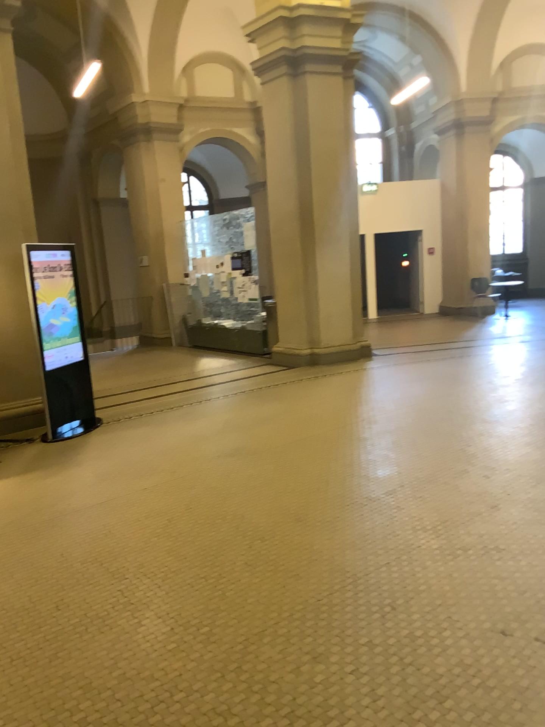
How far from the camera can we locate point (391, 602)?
2.63 meters

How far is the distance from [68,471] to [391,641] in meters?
3.10

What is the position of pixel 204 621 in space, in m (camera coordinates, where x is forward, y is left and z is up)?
(2.58, 0.29, -1.15)

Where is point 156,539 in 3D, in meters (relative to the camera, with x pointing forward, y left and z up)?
(3.40, 0.65, -1.04)

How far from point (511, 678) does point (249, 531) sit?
1633 millimetres

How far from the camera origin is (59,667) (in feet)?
7.73

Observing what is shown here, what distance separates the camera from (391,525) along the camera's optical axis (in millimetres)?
3365

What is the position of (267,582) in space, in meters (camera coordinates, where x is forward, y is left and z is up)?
(2.87, 0.02, -1.08)

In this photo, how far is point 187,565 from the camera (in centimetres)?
308

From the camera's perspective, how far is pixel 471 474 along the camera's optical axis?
4.00 meters

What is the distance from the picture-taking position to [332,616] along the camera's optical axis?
2.56m

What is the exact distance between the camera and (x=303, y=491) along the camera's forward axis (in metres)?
3.97

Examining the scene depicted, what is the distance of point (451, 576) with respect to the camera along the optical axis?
9.20 feet

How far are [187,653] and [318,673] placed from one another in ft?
1.75

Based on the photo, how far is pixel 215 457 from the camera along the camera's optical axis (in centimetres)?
478
